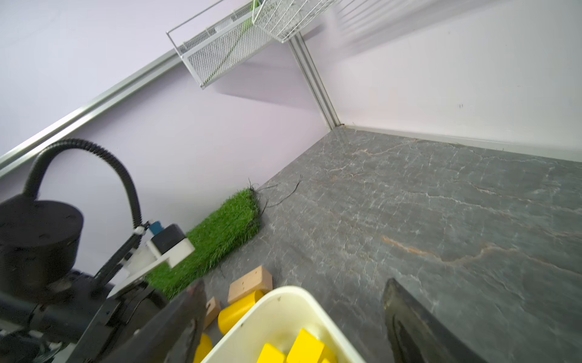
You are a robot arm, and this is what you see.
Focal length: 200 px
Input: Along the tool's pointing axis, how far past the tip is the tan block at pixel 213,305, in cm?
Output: About 14.3 cm
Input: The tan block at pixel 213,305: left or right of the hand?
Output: Left
